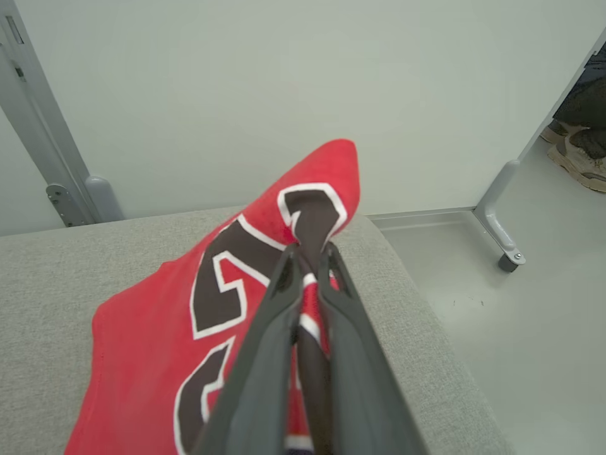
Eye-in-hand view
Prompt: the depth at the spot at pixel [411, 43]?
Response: 55.2 cm

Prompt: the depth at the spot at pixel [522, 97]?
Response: 70.4 cm

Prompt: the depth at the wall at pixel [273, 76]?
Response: 52.7 cm

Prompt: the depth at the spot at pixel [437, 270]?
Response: 76.2 cm

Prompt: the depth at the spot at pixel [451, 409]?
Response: 25.3 cm

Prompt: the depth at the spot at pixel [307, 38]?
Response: 49.9 cm

